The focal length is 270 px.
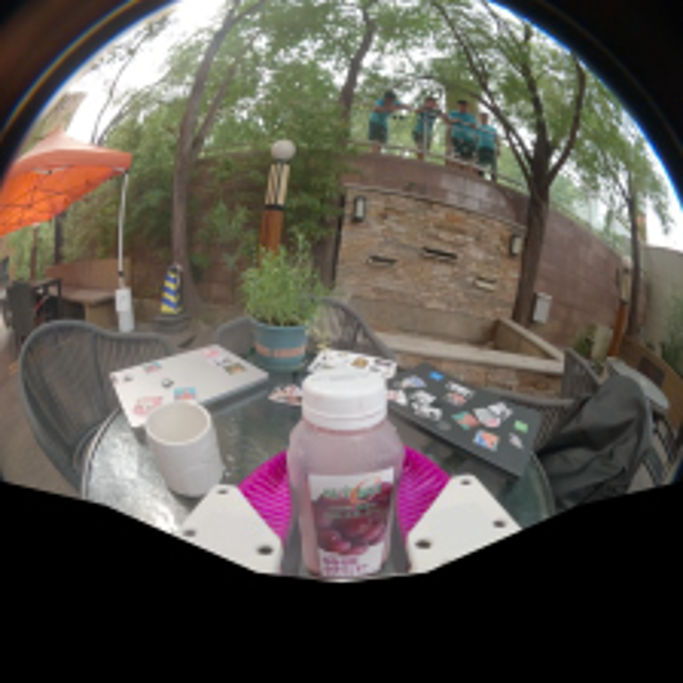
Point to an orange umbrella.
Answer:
[56,178]

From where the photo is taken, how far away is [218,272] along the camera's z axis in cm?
317.2

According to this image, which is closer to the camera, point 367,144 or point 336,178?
point 336,178

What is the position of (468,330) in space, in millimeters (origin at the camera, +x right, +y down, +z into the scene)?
(1707, -126, 3369)

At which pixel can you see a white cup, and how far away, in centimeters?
(184, 443), 22.8 centimeters

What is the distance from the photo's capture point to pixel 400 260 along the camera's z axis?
3.104 m

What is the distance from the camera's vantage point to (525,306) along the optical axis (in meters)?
3.140

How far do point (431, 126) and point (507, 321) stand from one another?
9.933 feet

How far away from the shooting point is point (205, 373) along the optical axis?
0.511 metres

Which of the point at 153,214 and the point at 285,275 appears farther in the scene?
the point at 153,214

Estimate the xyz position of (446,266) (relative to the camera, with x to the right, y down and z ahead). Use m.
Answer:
(1.308, -0.926, 3.107)

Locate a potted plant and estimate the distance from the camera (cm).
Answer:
(282,300), 57.0 cm

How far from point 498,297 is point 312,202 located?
2.697 meters

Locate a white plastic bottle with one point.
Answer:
(343, 464)

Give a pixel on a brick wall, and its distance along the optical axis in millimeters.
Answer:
(458, 260), 3076 millimeters

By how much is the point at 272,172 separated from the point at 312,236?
0.810 m

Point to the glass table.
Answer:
[123, 458]

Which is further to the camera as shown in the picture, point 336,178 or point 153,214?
point 153,214

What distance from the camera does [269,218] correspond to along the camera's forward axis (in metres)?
2.315

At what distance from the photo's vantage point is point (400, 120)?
8.802 feet

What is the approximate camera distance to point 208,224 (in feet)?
9.549

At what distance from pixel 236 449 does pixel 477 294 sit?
354.3cm

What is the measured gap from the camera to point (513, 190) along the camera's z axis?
108.57 inches
